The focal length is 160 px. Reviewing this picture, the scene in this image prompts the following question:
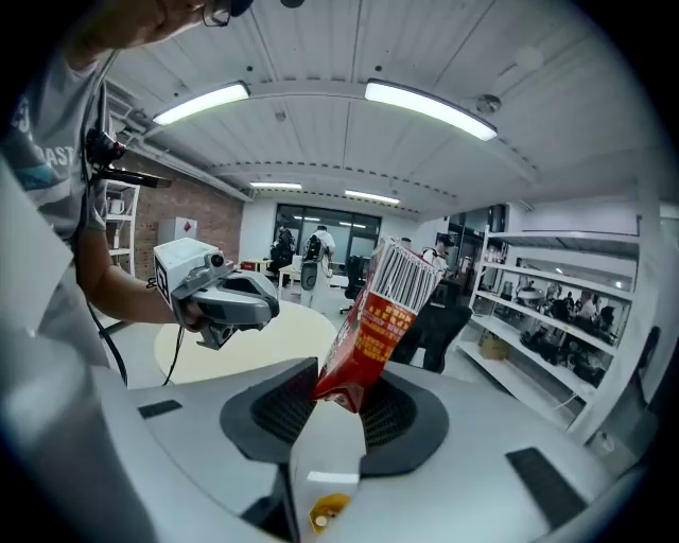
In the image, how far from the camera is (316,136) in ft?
6.449

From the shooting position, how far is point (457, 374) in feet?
5.260

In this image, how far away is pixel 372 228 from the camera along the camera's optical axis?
513.6 centimetres

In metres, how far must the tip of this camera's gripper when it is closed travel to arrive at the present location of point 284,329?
0.907

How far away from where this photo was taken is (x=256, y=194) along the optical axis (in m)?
4.779

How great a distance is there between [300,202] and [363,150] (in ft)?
10.362

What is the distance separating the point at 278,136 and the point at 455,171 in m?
2.962

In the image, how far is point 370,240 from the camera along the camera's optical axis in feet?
17.016

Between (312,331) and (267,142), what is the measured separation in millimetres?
3057

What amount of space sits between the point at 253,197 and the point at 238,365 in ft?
18.358

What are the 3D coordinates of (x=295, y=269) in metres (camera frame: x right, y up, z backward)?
(-0.778, 0.157, -3.049)

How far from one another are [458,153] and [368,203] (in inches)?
133.44

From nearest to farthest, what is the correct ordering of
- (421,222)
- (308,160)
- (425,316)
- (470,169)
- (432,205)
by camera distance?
(425,316) → (470,169) → (308,160) → (432,205) → (421,222)

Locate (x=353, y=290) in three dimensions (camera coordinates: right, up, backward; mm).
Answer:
(344, -231, -3050)

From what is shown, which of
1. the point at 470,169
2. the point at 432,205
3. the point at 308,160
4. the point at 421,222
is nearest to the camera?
the point at 470,169

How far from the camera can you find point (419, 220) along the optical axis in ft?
15.983

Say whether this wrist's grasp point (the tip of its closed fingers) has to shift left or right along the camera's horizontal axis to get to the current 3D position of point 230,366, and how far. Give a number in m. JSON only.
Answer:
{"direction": "left", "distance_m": 0.434}

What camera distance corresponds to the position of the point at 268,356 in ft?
2.151

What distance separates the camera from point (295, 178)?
12.168 ft

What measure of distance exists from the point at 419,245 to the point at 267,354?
552.9 centimetres

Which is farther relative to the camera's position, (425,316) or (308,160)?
(308,160)

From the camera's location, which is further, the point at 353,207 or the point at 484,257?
the point at 353,207

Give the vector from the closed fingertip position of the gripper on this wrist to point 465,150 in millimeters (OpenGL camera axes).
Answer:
(1773, 1803, -1386)

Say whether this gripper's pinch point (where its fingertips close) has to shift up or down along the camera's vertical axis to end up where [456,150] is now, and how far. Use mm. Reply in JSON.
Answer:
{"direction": "up", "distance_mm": 1831}

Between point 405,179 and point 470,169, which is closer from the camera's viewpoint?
point 470,169

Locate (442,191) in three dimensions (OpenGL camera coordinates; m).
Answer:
(2.336, 1.892, -2.886)

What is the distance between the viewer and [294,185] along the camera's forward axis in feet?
10.750
